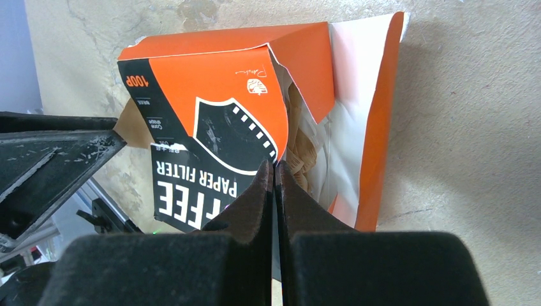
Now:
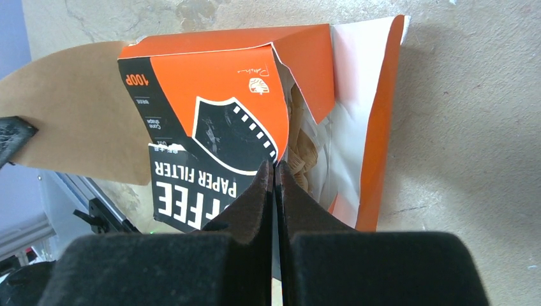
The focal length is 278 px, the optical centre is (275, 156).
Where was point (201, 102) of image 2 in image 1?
[201, 102]
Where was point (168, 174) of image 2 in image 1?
[170, 173]
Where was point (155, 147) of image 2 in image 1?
[157, 147]
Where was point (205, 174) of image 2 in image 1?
[206, 174]
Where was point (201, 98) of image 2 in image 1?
[200, 99]
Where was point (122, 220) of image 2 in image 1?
[124, 220]
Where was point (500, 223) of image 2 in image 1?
[509, 226]
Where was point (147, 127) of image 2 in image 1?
[149, 127]
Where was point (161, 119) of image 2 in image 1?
[162, 119]
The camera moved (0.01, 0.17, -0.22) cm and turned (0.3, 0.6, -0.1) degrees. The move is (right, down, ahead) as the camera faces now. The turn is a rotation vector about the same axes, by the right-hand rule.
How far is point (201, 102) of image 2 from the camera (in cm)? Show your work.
In image 1: (201, 102)
Lens distortion: small
Corrected for the turn = (201, 102) rotated by (-0.3, -0.6, 0.1) degrees = (198, 103)
Disparity in x = 198 − 201 = -3 px, too small to triangulate
Estimated depth ≈ 14.5 cm
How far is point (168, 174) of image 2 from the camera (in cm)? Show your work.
In image 1: (170, 173)
Lens distortion: small
Corrected for the turn = (170, 173) rotated by (-0.3, -0.6, 0.1) degrees = (167, 174)
Disparity in x = 167 − 168 = -1 px, too small to triangulate
Estimated depth ≈ 18.6 cm
